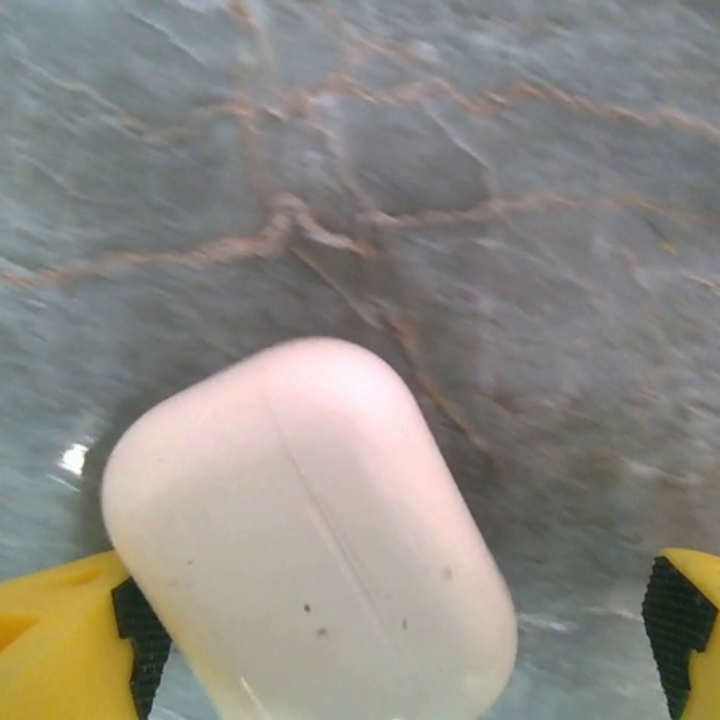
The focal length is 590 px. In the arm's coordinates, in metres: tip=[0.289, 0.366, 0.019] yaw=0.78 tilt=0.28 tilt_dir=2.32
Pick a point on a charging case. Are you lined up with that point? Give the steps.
Charging case: at (306, 525)
Going straight down, the gripper lands at: (411, 575)
Error right in the picture: about -0.013 m
Error up in the picture: about 0.018 m
Picture right, in the arm's axes = (cos(yaw), sin(yaw)) = (cos(0.78), sin(0.78)) = (0.711, 0.703)
Picture up, in the arm's axes = (-sin(yaw), cos(yaw)) = (-0.703, 0.711)
Move = error right * picture right + error up * picture up = -0.013 * (0.711, 0.703) + 0.018 * (-0.703, 0.711) = (-0.022, 0.004) m
New position = tip + move = (0.289, 0.366) + (-0.022, 0.004) = (0.267, 0.370) m
Length of the move = sqrt((-0.022)^2 + 0.004^2) = 0.022 m
Lined up (within 0.02 m)? 0.022 >= 0.02, so no
